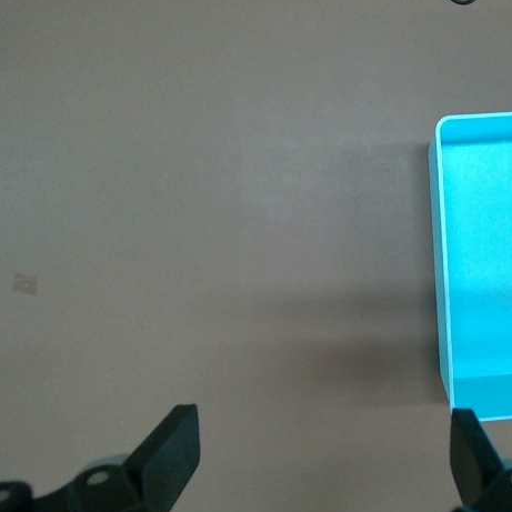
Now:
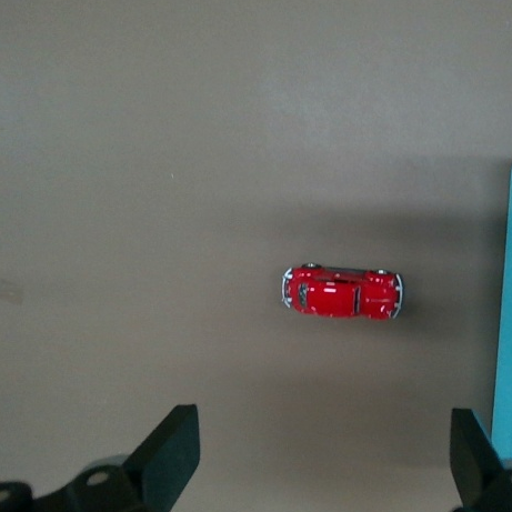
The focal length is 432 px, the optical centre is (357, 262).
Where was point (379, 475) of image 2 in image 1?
[351, 419]
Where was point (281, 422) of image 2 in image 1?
[264, 378]
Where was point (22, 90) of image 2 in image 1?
[43, 116]
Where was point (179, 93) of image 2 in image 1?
[170, 111]
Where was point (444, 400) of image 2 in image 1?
[399, 343]
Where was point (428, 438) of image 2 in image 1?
[389, 379]
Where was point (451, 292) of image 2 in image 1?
[394, 252]
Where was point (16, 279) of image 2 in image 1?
[31, 272]
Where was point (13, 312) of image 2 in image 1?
[28, 302]
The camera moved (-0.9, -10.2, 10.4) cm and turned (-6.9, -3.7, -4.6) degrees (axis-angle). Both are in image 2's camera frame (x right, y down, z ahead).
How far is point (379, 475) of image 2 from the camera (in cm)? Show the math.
In image 1: (351, 419)
Lens distortion: small
Corrected for the turn = (351, 419) rotated by (6.9, 3.7, 4.6) degrees = (369, 363)
Disparity in y = 363 − 475 = -112 px
Pixels from centre = 363 − 262 = 101 px
Depth = (focal length × move down − pixels from centre × move ahead) ÷ disparity = (432 × (-10.2) − 101 × 10.4) ÷ (-112) = (-4406.4 − 1050.4) ÷ (-112) = -5456.8 ÷ (-112) = 48.7 cm
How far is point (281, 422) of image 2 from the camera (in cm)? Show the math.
In image 1: (264, 378)
Lens distortion: small
Corrected for the turn = (264, 378) rotated by (6.9, 3.7, 4.6) degrees = (288, 316)
Disparity in y = 316 − 422 = -106 px
Pixels from centre = 316 − 262 = 54 px
Depth = (focal length × move down − pixels from centre × move ahead) ÷ disparity = (432 × (-10.2) − 54 × 10.4) ÷ (-106) = (-4406.4 − 561.6) ÷ (-106) = -4968 ÷ (-106) = 46.9 cm
